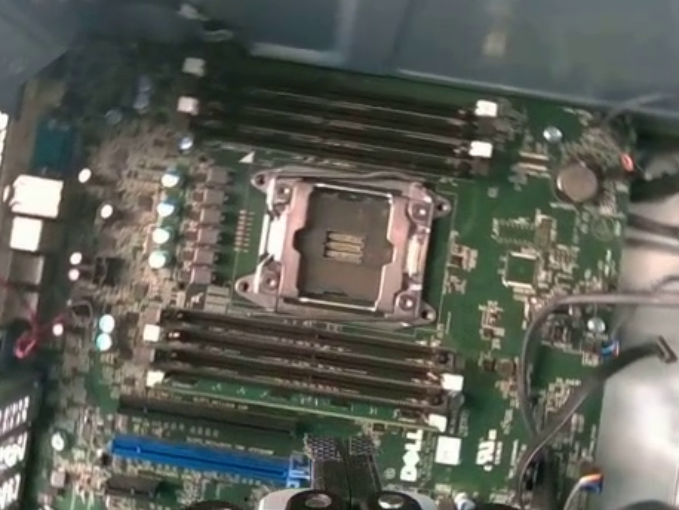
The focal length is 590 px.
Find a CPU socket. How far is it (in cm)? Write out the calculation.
Position in the image: (343, 242)
Opposite edges: (261, 236), (426, 257)
Apparent size = √((426 - 261)² + (257 - 236)²) = 166 px
Actual size ≈ 8.5 cm
Depth = focal length × actual size / apparent size = 590 × 8.5 / 166 = 30.2 cm
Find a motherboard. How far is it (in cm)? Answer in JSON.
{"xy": [310, 255], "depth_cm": 30.1}
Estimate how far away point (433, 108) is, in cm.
30.3
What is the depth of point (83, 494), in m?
0.299
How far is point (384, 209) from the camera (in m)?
0.302
